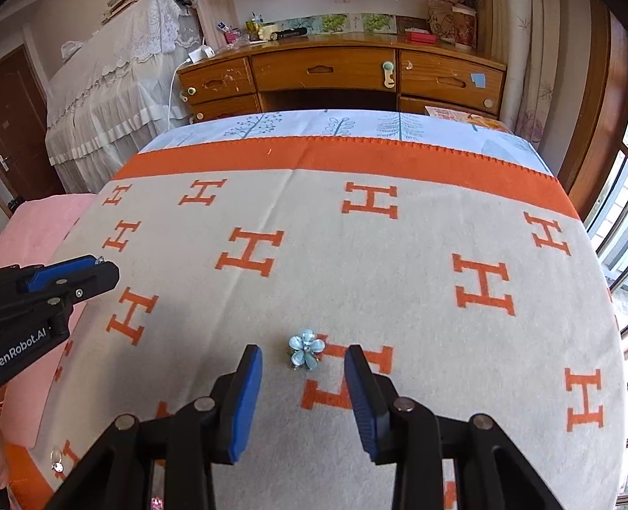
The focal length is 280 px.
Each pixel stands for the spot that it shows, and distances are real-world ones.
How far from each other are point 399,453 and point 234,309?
0.14 meters

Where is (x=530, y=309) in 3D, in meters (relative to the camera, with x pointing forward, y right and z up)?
(0.145, 0.152, -0.034)

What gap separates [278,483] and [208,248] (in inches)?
7.09

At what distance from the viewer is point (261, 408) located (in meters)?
0.13

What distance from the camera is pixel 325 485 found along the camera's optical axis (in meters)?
0.10

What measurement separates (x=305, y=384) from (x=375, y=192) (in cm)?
16.9

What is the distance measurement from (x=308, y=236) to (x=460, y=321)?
0.12m

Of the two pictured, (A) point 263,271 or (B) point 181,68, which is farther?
(B) point 181,68

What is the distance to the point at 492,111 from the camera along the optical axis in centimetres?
64.2

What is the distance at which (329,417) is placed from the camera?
0.12 m

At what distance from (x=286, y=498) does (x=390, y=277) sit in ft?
0.49

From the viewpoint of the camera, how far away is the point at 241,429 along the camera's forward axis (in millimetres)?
69

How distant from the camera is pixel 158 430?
6.1 centimetres

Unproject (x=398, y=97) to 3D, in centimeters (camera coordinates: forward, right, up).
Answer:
(74.9, 27.3, 51.2)

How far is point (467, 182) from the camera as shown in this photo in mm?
234

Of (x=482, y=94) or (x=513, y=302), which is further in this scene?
(x=482, y=94)

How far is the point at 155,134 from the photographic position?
994mm

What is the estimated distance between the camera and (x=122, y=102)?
2.882ft

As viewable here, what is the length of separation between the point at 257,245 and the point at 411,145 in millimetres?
210

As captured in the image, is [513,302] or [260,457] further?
[513,302]

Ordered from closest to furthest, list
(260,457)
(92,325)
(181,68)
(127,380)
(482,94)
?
1. (260,457)
2. (127,380)
3. (92,325)
4. (482,94)
5. (181,68)

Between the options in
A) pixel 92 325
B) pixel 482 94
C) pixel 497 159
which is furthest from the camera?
pixel 482 94

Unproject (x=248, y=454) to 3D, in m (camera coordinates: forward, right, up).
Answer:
(0.113, -0.034, -0.105)
